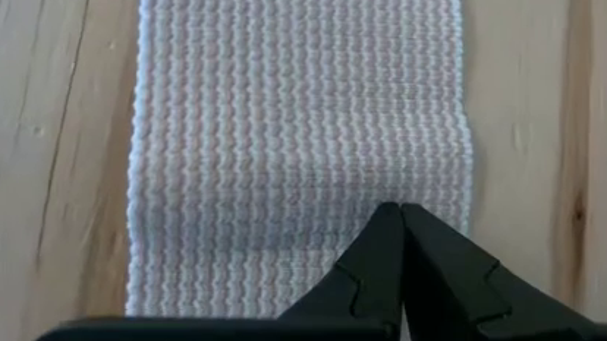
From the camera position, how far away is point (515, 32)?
11.6cm

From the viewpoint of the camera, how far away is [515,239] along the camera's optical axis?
11.3 cm

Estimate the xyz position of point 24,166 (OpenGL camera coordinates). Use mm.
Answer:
(-56, 1, -100)

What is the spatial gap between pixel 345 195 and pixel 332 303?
0.04 meters

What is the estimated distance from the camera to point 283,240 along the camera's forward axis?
105 millimetres

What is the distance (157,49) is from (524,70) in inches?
3.49

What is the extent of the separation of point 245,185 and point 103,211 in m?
0.03

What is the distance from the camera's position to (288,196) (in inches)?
4.07

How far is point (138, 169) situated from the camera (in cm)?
10.0

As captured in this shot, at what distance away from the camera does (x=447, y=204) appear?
0.11 meters

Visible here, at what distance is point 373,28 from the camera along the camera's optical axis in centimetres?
11.0

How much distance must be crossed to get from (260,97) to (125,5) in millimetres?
35

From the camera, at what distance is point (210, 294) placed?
103 millimetres

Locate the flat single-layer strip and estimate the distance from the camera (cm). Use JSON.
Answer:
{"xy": [362, 189], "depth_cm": 10.6}

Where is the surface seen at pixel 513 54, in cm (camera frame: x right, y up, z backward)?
(5.4, 3.0, -11.6)
